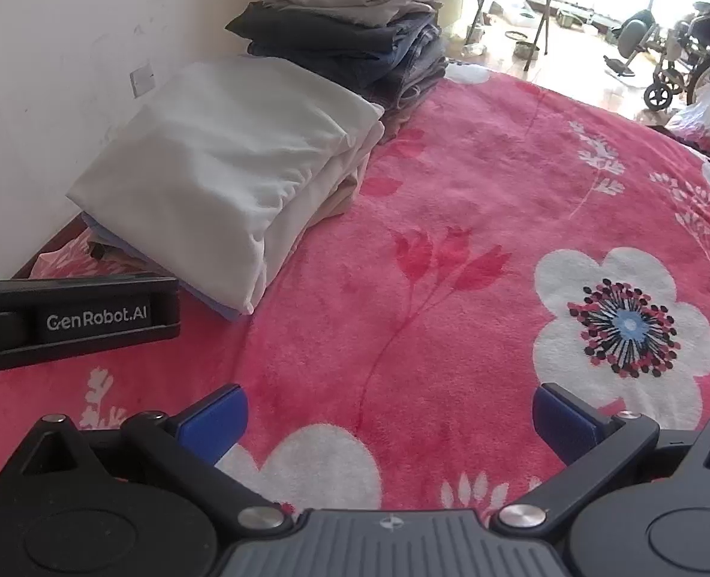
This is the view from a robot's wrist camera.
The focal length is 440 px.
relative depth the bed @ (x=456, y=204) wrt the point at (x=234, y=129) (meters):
0.088
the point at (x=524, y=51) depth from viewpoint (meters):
2.016
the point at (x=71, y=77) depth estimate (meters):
0.923
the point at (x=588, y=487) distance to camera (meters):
0.059
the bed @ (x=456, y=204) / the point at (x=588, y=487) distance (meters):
0.477
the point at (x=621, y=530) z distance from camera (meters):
0.045
